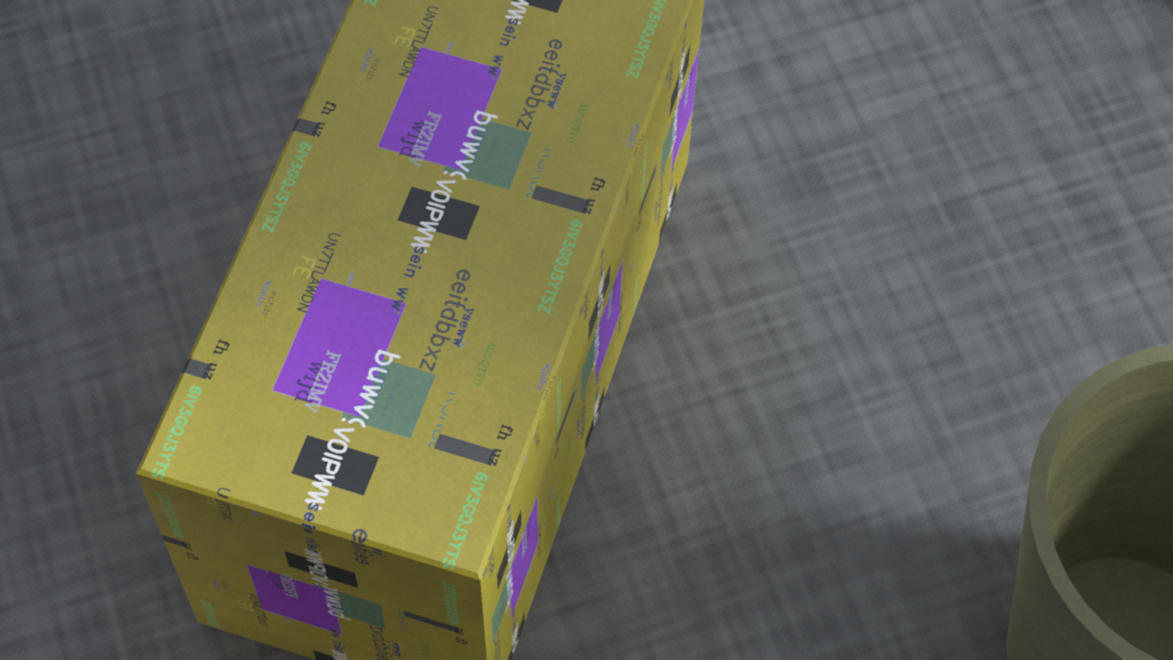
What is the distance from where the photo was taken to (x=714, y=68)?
508 millimetres

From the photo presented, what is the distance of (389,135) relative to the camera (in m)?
0.409

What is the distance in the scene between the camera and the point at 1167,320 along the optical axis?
18.88 inches

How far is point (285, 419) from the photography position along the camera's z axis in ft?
1.255

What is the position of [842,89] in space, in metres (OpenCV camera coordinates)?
(0.059, -0.055, 0.506)

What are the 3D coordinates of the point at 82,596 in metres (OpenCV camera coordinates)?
(-0.102, 0.054, 0.447)

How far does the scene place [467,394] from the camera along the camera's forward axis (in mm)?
385

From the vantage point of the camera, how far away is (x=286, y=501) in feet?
1.231

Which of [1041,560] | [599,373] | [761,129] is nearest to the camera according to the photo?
[1041,560]

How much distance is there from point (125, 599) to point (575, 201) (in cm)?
12.8

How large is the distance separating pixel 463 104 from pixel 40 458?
0.406 feet

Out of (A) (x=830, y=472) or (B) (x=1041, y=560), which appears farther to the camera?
(A) (x=830, y=472)

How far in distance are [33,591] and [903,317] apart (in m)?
0.192

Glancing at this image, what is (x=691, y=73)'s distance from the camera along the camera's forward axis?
1.494ft

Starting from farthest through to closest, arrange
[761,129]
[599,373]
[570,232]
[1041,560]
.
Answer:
[761,129], [599,373], [570,232], [1041,560]

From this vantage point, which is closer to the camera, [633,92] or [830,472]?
[633,92]

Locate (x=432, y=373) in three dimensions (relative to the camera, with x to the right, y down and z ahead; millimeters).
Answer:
(-27, 8, 387)

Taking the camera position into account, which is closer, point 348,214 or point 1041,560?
point 1041,560

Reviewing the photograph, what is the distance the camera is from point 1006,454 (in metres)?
0.464

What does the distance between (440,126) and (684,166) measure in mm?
94

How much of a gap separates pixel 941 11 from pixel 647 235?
10.5 centimetres

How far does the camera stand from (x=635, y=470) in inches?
18.17
